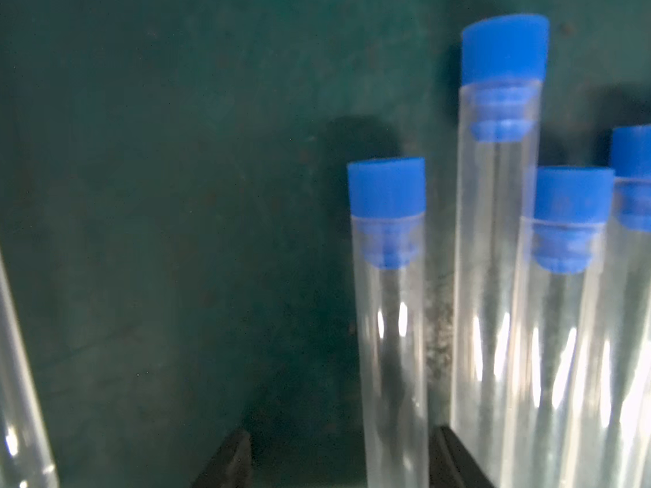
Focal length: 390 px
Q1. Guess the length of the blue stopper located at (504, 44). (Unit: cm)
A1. I'd say 1.5 centimetres.

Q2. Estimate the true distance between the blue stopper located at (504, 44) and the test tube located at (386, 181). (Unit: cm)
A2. They're about 3.2 centimetres apart.

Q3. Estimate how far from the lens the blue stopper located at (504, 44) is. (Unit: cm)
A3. Depth: 7.0 centimetres.

